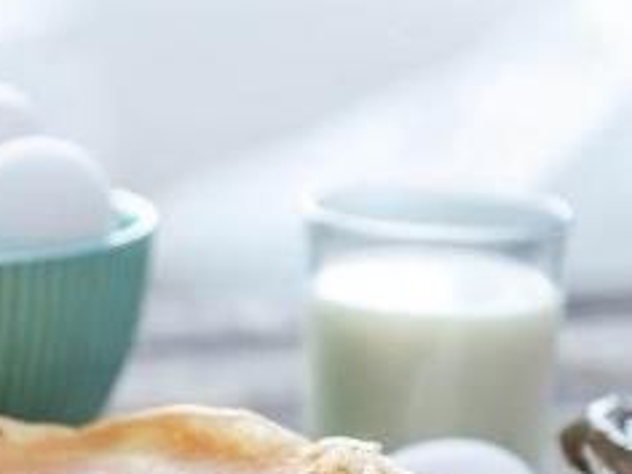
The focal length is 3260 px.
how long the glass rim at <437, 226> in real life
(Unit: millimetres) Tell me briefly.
Around 85 millimetres long.
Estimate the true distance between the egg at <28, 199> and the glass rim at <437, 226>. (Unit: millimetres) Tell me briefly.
roughly 162 millimetres
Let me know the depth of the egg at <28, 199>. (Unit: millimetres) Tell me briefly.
About 927 millimetres from the camera.
